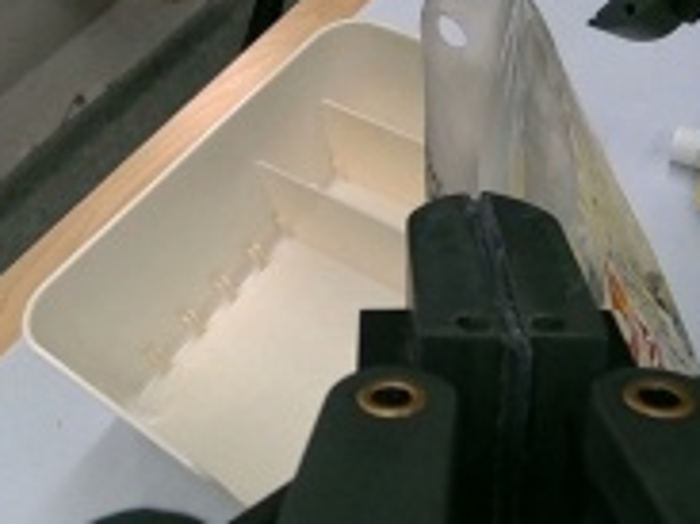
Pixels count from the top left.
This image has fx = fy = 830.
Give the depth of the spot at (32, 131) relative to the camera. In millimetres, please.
1551 millimetres.
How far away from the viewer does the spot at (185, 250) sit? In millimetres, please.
419 millimetres.
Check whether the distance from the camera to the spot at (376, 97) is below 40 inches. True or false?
True.
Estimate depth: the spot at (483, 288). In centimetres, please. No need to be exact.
9 centimetres.
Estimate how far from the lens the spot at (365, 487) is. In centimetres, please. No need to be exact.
6 centimetres.
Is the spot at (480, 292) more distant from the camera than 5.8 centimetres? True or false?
True.
